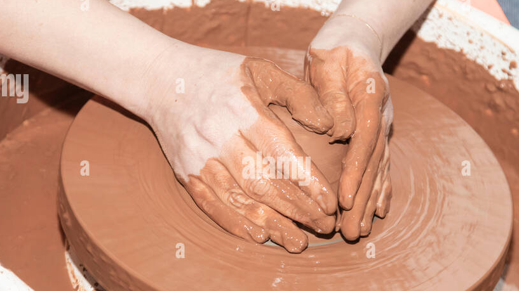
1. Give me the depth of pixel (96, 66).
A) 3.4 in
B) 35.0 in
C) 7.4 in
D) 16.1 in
B
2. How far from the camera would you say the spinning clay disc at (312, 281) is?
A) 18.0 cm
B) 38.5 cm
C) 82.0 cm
C
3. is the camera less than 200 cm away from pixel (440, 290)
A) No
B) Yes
B
